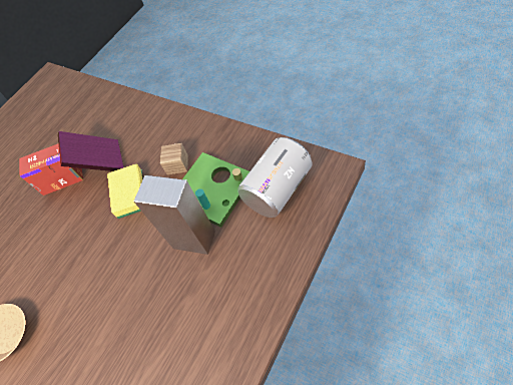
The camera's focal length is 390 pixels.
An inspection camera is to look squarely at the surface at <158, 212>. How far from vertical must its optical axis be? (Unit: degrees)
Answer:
90
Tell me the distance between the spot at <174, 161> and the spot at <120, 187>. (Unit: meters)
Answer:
0.103
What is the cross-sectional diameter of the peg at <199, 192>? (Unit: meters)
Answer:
0.014
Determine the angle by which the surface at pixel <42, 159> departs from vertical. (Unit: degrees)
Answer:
90
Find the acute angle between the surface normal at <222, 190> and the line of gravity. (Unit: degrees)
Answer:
0
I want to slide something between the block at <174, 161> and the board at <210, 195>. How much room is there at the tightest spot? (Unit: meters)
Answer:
0.008
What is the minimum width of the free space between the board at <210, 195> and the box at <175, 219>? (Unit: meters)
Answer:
0.010
